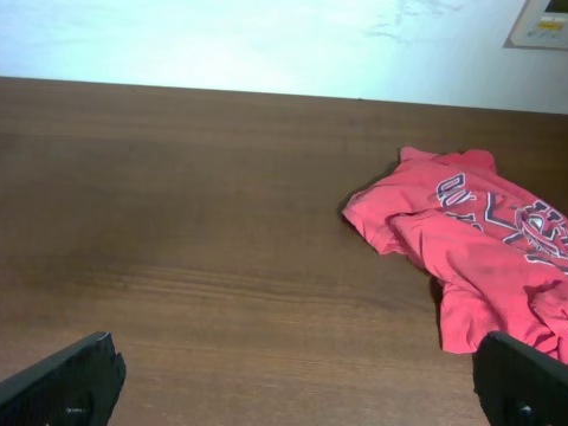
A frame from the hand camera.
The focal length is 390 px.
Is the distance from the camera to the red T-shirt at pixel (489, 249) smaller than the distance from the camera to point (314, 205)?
Yep.
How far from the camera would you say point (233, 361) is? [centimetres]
45.7
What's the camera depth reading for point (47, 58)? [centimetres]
71.8
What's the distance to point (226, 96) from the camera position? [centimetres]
73.7
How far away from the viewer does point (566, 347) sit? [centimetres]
42.4
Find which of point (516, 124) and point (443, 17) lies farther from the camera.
point (516, 124)
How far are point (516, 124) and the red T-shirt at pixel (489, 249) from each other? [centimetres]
34.3
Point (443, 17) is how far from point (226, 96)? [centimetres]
39.9
